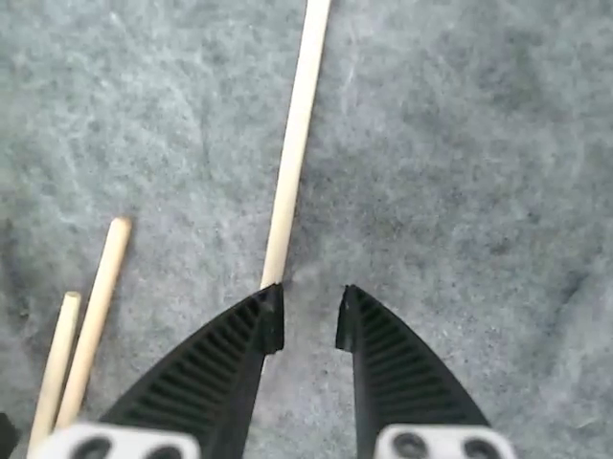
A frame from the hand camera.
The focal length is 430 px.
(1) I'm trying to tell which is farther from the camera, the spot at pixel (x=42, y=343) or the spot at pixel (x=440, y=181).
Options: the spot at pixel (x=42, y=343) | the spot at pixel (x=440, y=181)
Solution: the spot at pixel (x=42, y=343)
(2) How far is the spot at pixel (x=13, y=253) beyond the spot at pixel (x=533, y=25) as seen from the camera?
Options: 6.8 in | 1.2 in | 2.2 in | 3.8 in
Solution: 1.2 in
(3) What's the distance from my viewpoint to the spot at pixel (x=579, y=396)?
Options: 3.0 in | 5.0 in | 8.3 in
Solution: 5.0 in
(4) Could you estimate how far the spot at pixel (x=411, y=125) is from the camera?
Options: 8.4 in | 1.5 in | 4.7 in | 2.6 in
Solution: 4.7 in
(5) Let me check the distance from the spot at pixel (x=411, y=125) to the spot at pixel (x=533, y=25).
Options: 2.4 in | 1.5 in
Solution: 1.5 in
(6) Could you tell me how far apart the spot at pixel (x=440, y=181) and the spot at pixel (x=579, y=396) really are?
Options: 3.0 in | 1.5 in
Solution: 3.0 in
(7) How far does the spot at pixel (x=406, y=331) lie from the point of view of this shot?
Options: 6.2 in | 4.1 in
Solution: 4.1 in
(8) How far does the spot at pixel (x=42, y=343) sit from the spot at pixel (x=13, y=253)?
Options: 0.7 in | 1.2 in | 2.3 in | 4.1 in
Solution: 1.2 in
